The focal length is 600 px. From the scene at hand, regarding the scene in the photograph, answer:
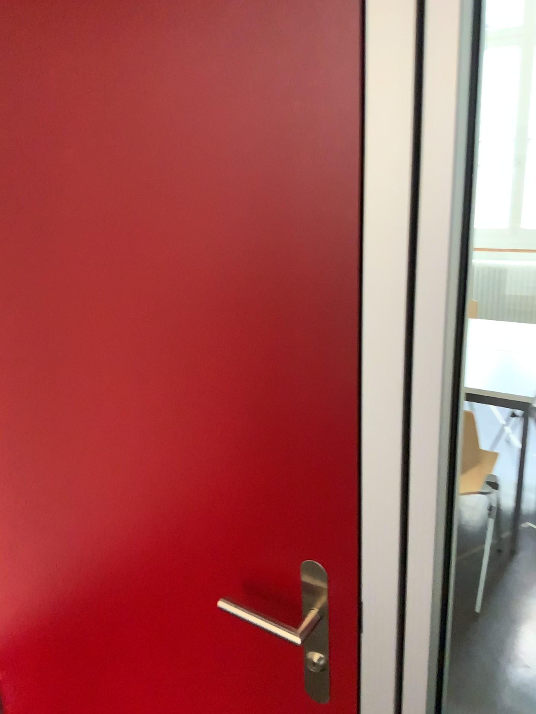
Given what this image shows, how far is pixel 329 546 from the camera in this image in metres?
0.77

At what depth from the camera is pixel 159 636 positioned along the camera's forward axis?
3.35ft

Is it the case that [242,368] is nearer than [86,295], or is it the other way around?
[242,368]

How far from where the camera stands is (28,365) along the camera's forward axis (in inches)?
40.1

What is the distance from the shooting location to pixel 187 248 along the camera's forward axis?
764 mm

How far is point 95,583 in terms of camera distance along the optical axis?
1.09 meters

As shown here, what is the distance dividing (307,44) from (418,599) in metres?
0.63

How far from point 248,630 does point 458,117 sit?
0.75 metres

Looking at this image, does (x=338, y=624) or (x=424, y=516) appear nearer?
(x=424, y=516)

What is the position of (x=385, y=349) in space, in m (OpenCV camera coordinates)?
(0.13, 0.00, 0.65)

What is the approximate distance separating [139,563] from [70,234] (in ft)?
1.81

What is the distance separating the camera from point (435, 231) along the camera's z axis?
0.60 metres

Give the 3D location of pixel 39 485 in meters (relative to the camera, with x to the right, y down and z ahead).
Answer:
(-0.42, 0.25, 1.11)

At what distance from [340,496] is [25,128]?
0.70 meters

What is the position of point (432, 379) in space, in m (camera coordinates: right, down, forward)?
(0.18, 0.03, 0.64)

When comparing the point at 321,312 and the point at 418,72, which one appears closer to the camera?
the point at 418,72

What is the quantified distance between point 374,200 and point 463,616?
222 cm

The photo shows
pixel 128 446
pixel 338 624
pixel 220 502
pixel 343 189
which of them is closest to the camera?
pixel 343 189

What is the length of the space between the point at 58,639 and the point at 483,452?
1.61 m

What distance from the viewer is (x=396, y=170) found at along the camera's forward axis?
589 mm

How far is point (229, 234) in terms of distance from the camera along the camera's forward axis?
0.72 meters

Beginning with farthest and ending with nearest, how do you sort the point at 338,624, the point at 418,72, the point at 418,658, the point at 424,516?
the point at 338,624
the point at 418,658
the point at 424,516
the point at 418,72

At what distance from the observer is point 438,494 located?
2.16 ft
